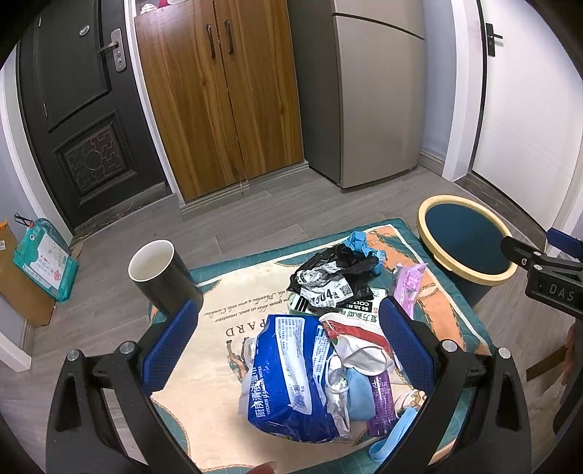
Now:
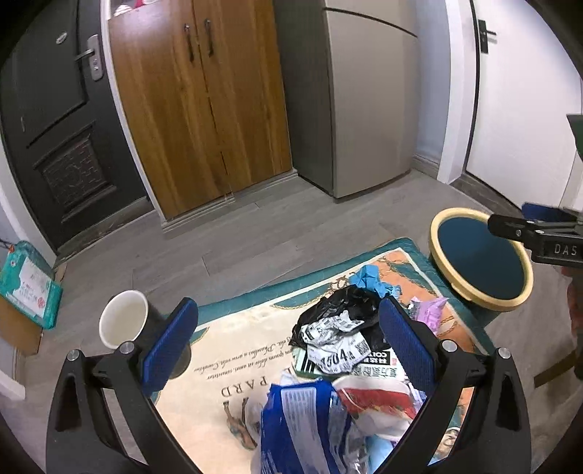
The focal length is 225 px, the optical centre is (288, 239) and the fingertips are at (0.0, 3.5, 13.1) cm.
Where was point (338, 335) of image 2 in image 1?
[326, 279]
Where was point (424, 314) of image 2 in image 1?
[404, 274]
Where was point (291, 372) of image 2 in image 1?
[286, 312]
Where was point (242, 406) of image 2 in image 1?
[242, 344]
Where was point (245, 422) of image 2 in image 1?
[243, 357]
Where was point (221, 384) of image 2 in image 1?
[226, 326]
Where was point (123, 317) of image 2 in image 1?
[153, 259]
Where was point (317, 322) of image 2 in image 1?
[310, 270]
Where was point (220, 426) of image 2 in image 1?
[221, 362]
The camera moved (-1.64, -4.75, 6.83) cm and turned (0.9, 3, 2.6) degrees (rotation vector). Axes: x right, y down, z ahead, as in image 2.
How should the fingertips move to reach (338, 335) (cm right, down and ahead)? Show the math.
In image 1: (326, 279)
Lens distortion: too large to triangulate
Estimated depth: about 21.9 cm
Right of the camera: about 5.3 cm
Down from the camera: about 10.2 cm
Offset = (right, down, depth) - fingertips = (5.3, 10.2, 21.9) - (0.0, 3.5, 13.1) = (5.3, 6.7, 8.8) cm
Would closing now pinch that exact spot? no
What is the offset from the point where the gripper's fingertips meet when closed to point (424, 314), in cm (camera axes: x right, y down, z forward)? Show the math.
In image 1: (404, 274)
Lens distortion: too large to triangulate
Estimated depth: about 24.0 cm
Right of the camera: about 17.6 cm
Down from the camera: about 9.7 cm
Offset = (right, down, depth) - fingertips = (17.6, 9.7, 24.0) - (0.0, 3.5, 13.1) = (17.6, 6.2, 10.9) cm
Would closing now pinch that exact spot? no
